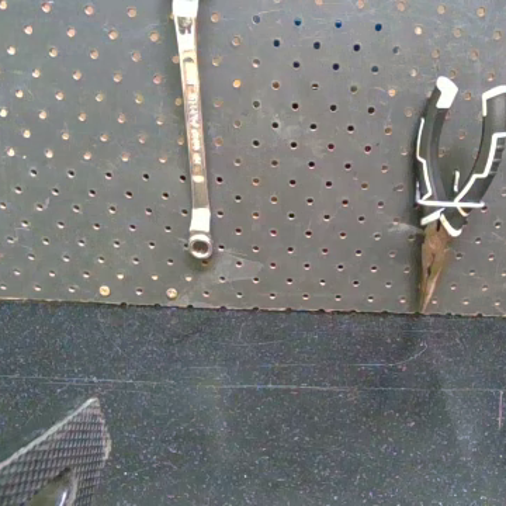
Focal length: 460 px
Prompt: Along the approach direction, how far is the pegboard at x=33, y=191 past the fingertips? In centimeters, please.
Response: 22.5 cm or so.

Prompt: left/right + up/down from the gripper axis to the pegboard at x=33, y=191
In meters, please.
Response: It's 0.217 m to the left and 0.030 m down.

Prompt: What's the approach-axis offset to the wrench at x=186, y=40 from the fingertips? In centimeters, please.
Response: Roughly 23.0 cm.

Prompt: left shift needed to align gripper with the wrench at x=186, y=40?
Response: yes

